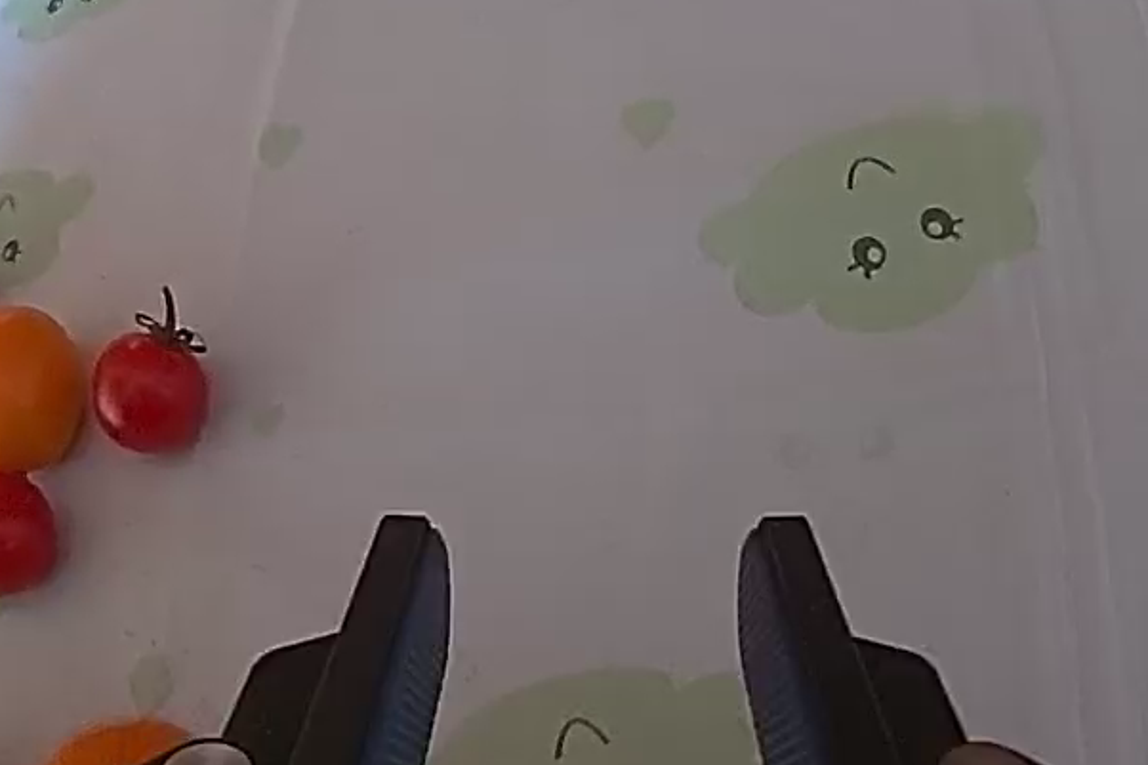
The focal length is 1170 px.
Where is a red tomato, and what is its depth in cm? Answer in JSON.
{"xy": [155, 390], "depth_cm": 23.5}
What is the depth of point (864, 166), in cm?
23.1
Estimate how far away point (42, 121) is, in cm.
32.1
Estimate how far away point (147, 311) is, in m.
0.269
